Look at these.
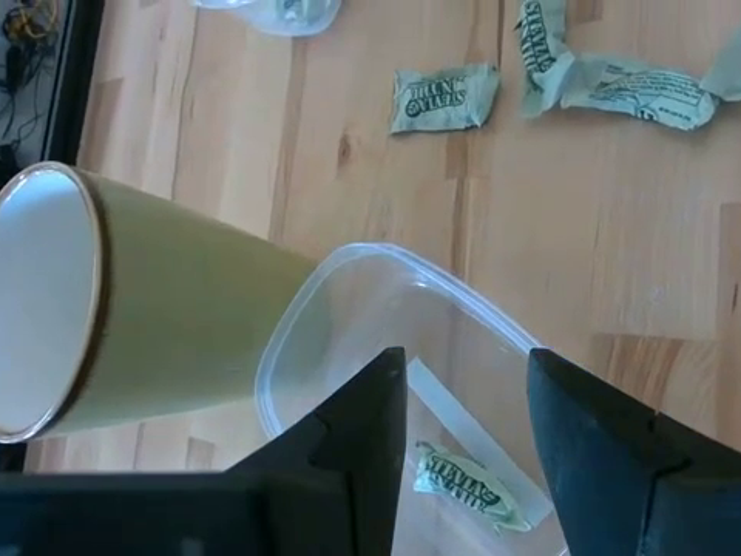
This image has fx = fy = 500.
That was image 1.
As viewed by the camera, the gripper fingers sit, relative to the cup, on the right.
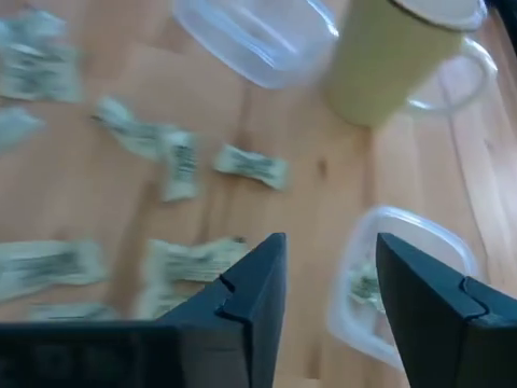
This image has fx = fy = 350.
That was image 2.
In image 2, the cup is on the right.
